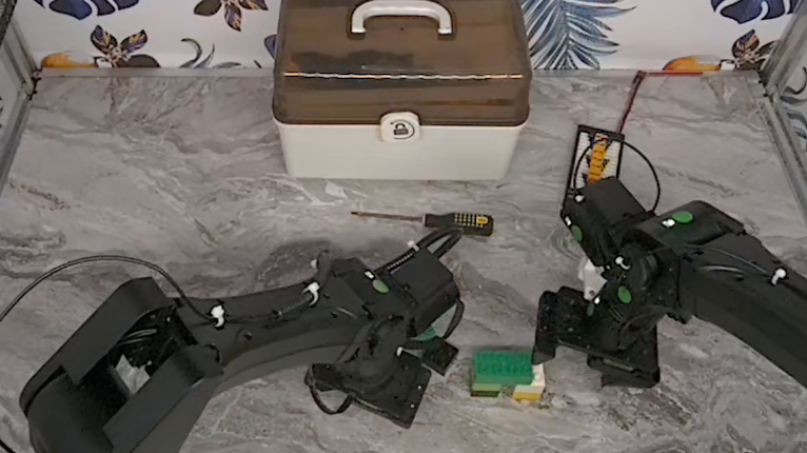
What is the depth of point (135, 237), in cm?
104.9
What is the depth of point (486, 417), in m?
0.897
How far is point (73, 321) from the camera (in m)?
0.968
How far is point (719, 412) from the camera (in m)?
0.898
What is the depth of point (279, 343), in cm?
56.3
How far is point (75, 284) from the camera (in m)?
1.001
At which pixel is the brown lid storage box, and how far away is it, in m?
(370, 82), 0.945 m
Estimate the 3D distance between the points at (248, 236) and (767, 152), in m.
0.753
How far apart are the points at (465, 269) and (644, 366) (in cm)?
30.2
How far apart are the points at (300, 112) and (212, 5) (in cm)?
29.6
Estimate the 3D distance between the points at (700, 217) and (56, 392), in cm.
49.4
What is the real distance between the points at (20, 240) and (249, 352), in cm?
63.5
